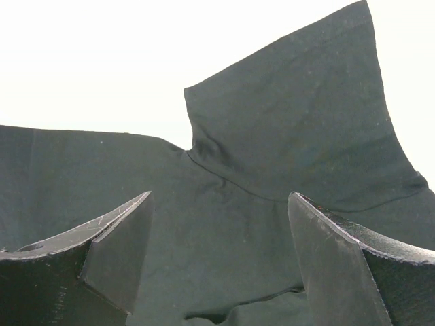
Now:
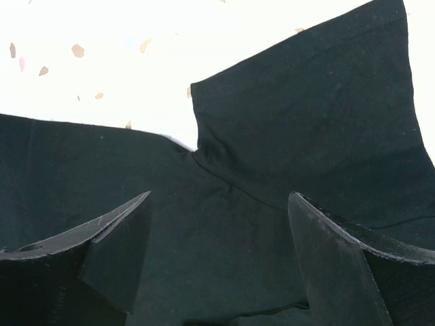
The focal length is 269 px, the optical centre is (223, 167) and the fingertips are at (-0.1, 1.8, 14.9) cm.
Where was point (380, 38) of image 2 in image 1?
[351, 40]
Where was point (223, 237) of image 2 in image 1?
[219, 230]
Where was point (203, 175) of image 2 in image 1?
[198, 172]
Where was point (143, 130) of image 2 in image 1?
[140, 133]
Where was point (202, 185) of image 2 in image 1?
[198, 181]
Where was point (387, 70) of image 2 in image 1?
[359, 68]
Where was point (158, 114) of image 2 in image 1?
[154, 118]
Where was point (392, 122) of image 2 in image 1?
[367, 114]
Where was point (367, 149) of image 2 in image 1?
[346, 140]
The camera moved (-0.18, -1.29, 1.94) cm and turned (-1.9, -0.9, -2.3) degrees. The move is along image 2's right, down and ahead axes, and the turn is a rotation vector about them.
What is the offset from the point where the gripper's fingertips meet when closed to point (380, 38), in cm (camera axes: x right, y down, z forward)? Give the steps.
In image 1: (351, 40)
Lens distortion: small
Corrected for the turn = (351, 40) rotated by (1.9, 0.9, 2.3) degrees = (364, 33)
Shift in x = 364 - 380 = -16 px
Pixels from centre = 364 - 223 = 141 px
Depth = (focal length · move right - pixels from centre · move ahead) / shift = (269 · (-0.18) - 141 · 1.94) / (-16) = (-48.42 - 273.54) / (-16) = -321.96 / (-16) = 20.1 cm
Right of the camera ≈ 12.0 cm
Down from the camera ≈ -9.8 cm
From the fingertips = (right, down, depth) - fingertips = (12.0, -9.8, 20.1) - (-0.1, 1.8, 14.9) = (12.1, -11.6, 5.2) cm
If I closed now, would that point be between the fingertips? no
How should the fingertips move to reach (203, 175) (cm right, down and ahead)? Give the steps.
In image 1: (198, 172)
Lens distortion: small
Corrected for the turn = (198, 172) rotated by (1.9, 0.9, 2.3) degrees = (202, 162)
Shift in y = 162 - 175 = -13 px
Pixels from centre = 162 - 167 = -5 px
Depth = (focal length · move down - pixels from centre · move ahead) / shift = (269 · (-1.29) - (-5) · 1.94) / (-13) = (-347.01 - (-9.7)) / (-13) = -337.31 / (-13) = 25.9 cm
Right of the camera = (x - centre x) · depth / focal length = (203 - 223) · 25.9 / 269 = -1.9 cm
Down from the camera = (y - centre y) · depth / focal length = (175 - 167) · 25.9 / 269 = 0.8 cm
From the fingertips = (right, down, depth) - fingertips = (-1.9, 0.8, 25.9) - (-0.1, 1.8, 14.9) = (-1.8, -1.0, 11.0) cm
If I closed now, would that point be between the fingertips? no
